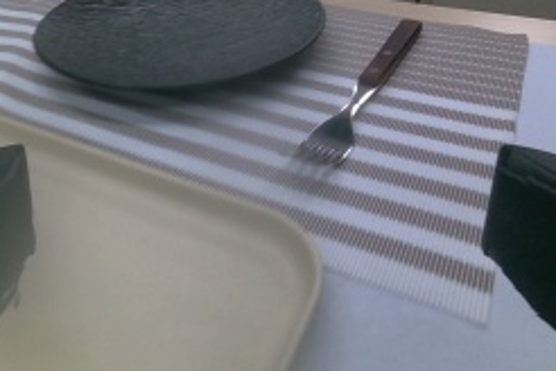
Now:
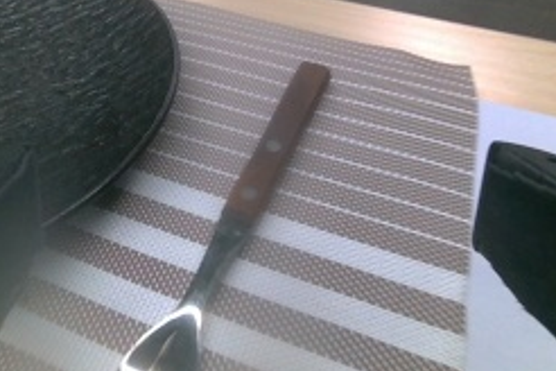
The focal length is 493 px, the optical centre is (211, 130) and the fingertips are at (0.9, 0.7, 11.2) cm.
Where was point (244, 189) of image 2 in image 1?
[371, 68]
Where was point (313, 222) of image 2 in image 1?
[415, 90]
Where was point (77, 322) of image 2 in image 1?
[278, 121]
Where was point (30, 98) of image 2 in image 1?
[233, 27]
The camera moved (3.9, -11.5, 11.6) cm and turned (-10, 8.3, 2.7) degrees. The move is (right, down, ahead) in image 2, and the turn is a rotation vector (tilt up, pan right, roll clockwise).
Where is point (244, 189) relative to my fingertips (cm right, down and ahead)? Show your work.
Same point in image 1: (371, 68)
Lens distortion: small
With the camera's turn undone = (371, 68) rotated by (10, -8.3, -2.7) degrees = (294, -24)
Parallax in y = -24 - 189 = -213 px
Pixels from centre = -24 - 130 = -154 px
Depth = (focal length * move down - pixels from centre * move ahead) / parallax = (493 * (-11.5) - (-154) * 11.6) / (-213) = (-5669.5 - (-1786.4)) / (-213) = -3883.1 / (-213) = 18.2 cm
Right of the camera = (x - centre x) * depth / focal length = (244 - 211) * 18.2 / 493 = 1.2 cm
Down from the camera = (y - centre y) * depth / focal length = (189 - 130) * 18.2 / 493 = 2.2 cm
Offset = (right, down, depth) - fingertips = (1.2, 2.2, 18.2) - (0.9, 0.7, 11.2) = (0.3, 1.5, 7.0) cm
Between the fingers? no
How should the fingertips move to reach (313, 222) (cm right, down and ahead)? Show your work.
Same point in image 1: (415, 90)
Lens distortion: small
With the camera's turn undone = (415, 90) rotated by (10, -8.3, -2.7) degrees = (336, -3)
Parallax in y = -3 - 222 = -225 px
Pixels from centre = -3 - 130 = -133 px
Depth = (focal length * move down - pixels from centre * move ahead) / parallax = (493 * (-11.5) - (-133) * 11.6) / (-225) = (-5669.5 - (-1542.8)) / (-225) = -4126.7 / (-225) = 18.3 cm
Right of the camera = (x - centre x) * depth / focal length = (313 - 211) * 18.3 / 493 = 3.8 cm
Down from the camera = (y - centre y) * depth / focal length = (222 - 130) * 18.3 / 493 = 3.4 cm
Offset = (right, down, depth) - fingertips = (3.8, 3.4, 18.3) - (0.9, 0.7, 11.2) = (2.9, 2.7, 7.1) cm
Between the fingers? no
